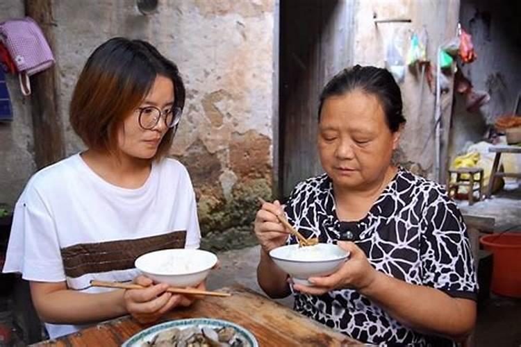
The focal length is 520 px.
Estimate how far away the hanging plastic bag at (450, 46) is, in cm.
697.3
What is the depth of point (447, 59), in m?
7.000
